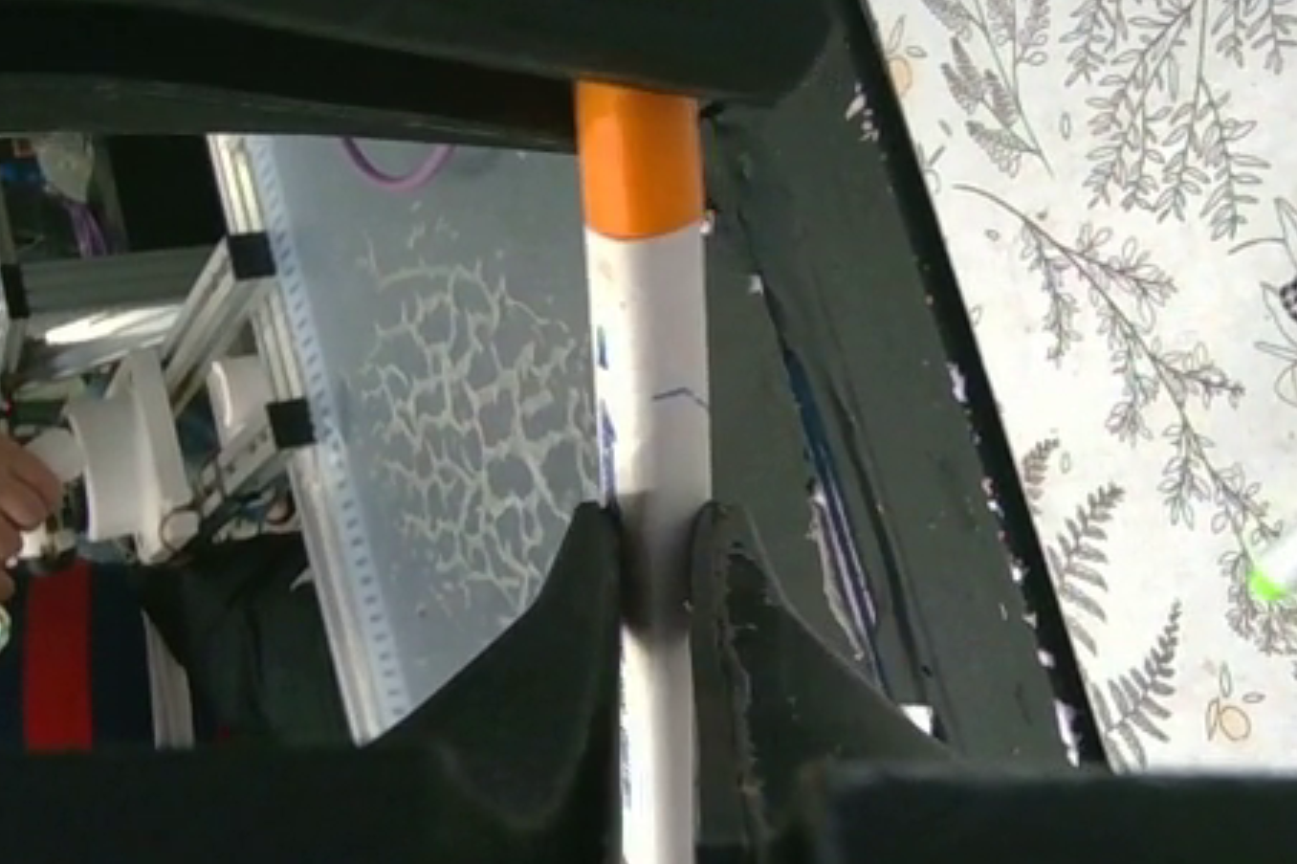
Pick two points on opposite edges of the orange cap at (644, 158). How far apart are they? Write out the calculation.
Real size ≈ 1.2 cm
Endpoints: (581, 164), (701, 154)
Size in the image = sqrt((701 - 581)^2 + (164 - 154)^2) = 120 px
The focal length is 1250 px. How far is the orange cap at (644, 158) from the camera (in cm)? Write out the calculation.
Depth = focal length * real size / size in the image = 1250 * 1.2 / 120 = 12.5 cm
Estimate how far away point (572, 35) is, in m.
0.106
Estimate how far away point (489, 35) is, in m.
0.102
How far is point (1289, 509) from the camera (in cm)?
25.4
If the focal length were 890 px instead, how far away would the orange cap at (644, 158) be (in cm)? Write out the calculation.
Depth = focal length * real size / size in the image = 890 * 1.2 / 120 = 8.9 cm
